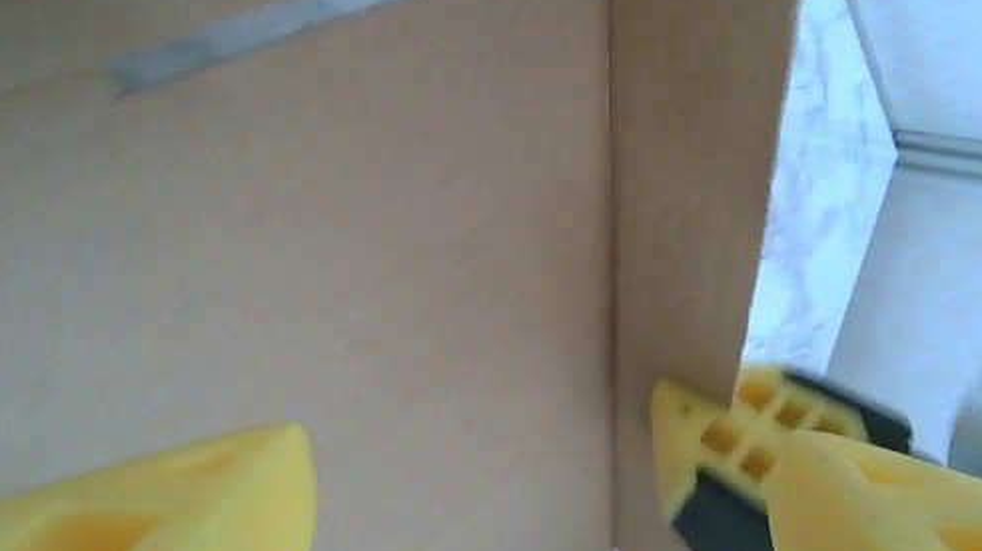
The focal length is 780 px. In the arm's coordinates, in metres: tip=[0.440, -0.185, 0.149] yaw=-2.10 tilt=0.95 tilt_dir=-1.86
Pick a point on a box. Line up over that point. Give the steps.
Box: pixel (432, 228)
Spot straight below the gripper: (131, 274)
Gap right in the image: about 0.069 m
Gap up in the image: about -0.006 m (measured parallel to the ground, though from here the point appears above the landing spot)
Image right, in the arm's axes = (cos(yaw), sin(yaw)) = (cos(-2.10), sin(-2.10)) = (-0.505, -0.863)
Image up, in the arm's axes = (-sin(yaw), cos(yaw)) = (0.863, -0.505)
Move = gap right * image right + gap up * image up = 0.069 * (-0.505, -0.863) + (-0.006) * (0.863, -0.505) = (-0.040, -0.057) m
New position = tip + move = (0.440, -0.185) + (-0.040, -0.057) = (0.400, -0.242) m
Length of the move = sqrt((-0.040)^2 + (-0.057)^2) = 0.070 m
Lined up to begin with (within 0.02 m)? 0.070 >= 0.02, so no
